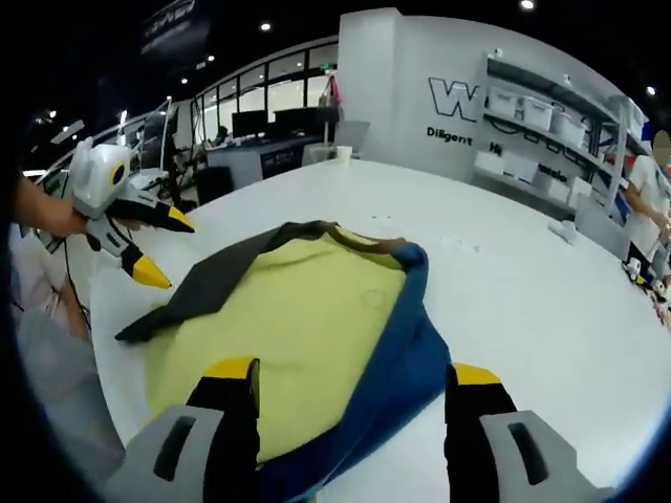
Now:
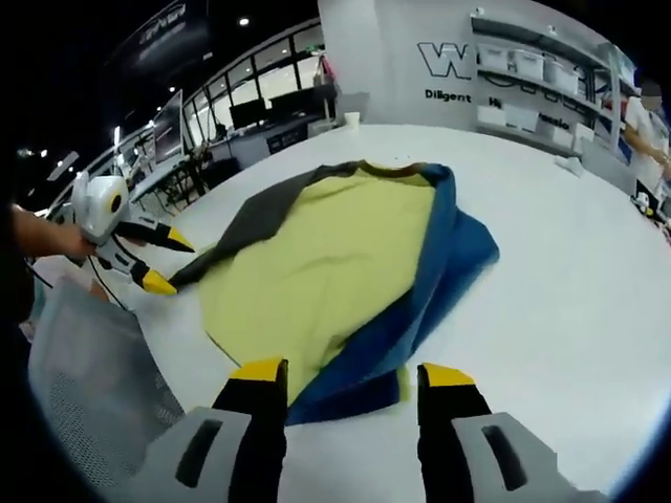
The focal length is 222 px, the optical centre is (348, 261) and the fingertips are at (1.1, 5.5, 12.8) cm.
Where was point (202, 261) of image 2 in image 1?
[153, 321]
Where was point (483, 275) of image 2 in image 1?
[427, 409]
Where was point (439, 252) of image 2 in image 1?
[384, 378]
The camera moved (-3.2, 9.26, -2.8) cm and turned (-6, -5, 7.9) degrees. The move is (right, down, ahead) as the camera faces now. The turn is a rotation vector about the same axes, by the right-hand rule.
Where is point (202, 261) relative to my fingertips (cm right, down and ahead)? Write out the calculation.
Same point in image 1: (153, 321)
Lens distortion: too large to triangulate
Depth by eye ≈ 25.6 cm
Right of the camera ≈ -19.8 cm
Down from the camera ≈ -0.1 cm
From the fingertips = (right, down, depth) − fingertips = (-19.8, -0.1, 25.6) − (1.1, 5.5, 12.8) = (-20.9, -5.6, 12.8) cm
Would closing now pinch that exact spot? no
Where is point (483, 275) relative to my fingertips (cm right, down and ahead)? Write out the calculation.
Same point in image 1: (427, 409)
Lens distortion: too large to triangulate
Depth by eye ≈ 19.9 cm
Right of the camera ≈ 14.0 cm
Down from the camera ≈ 1.4 cm
From the fingertips = (right, down, depth) − fingertips = (14.0, 1.4, 19.9) − (1.1, 5.5, 12.8) = (12.9, -4.1, 7.1) cm
Would closing now pinch that exact spot? no
